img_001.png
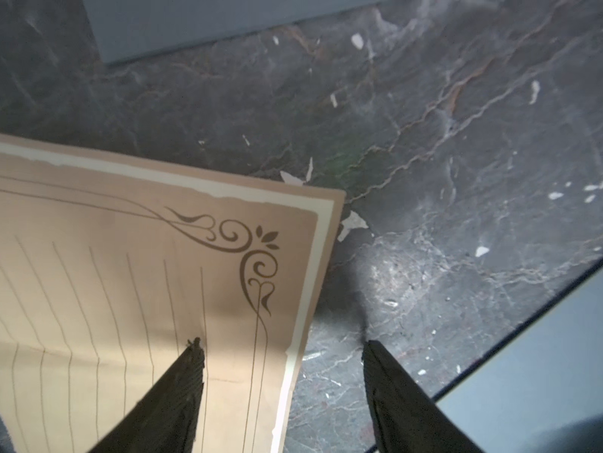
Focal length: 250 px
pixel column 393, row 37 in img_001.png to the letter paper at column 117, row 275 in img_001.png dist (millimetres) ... 115
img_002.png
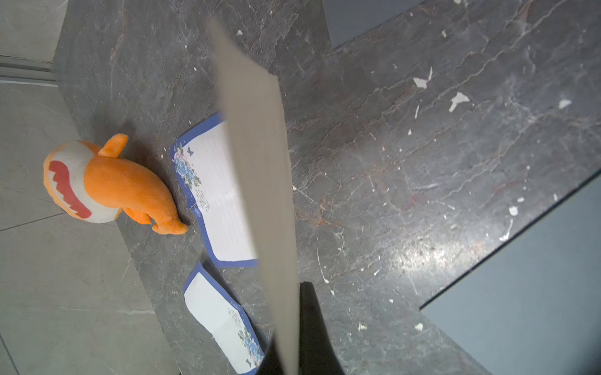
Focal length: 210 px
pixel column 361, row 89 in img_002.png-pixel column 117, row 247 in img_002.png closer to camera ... pixel column 361, row 89 in img_002.png
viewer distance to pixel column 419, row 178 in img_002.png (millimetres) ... 148
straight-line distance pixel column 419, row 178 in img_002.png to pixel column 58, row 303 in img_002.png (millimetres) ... 648
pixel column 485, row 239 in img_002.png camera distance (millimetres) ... 138
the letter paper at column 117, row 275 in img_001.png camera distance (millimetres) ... 89
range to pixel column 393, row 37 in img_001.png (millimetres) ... 69
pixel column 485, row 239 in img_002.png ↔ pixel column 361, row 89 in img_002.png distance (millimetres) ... 126
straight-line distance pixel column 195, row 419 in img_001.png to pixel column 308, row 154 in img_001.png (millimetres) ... 94
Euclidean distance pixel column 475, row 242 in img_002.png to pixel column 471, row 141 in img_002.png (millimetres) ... 64
